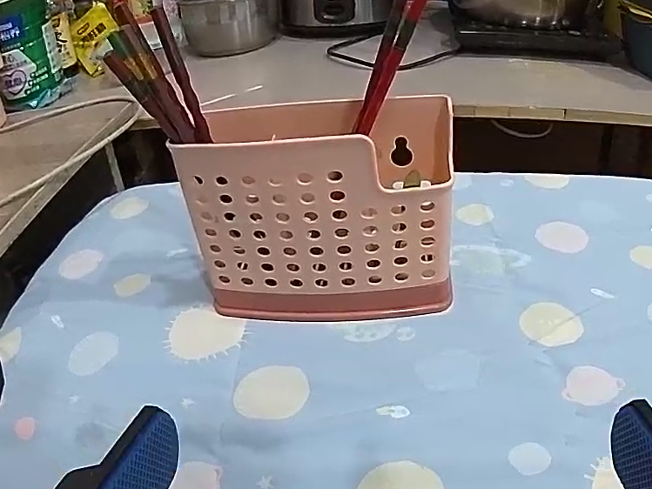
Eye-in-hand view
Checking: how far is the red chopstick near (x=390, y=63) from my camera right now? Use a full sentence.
The picture puts the red chopstick near (x=390, y=63) at a depth of 0.288 meters.
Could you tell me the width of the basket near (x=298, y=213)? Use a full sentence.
From the image, the width of the basket near (x=298, y=213) is estimated at 0.179 meters.
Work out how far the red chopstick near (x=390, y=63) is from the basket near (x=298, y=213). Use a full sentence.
The segment joining the red chopstick near (x=390, y=63) and the basket near (x=298, y=213) has a length of 0.115 meters.
